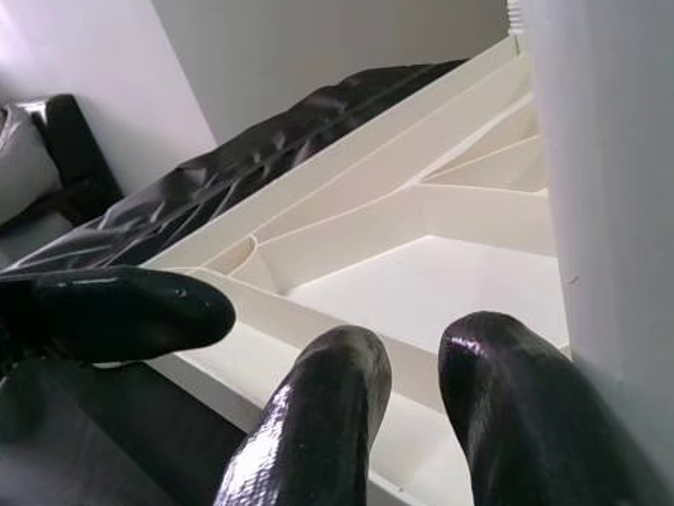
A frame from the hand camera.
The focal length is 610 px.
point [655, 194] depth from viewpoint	62 mm.
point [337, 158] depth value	394 mm.
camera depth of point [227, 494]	64 mm.
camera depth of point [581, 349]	76 mm.
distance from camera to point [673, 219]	61 mm.
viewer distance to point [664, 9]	58 mm.
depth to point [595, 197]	68 mm.
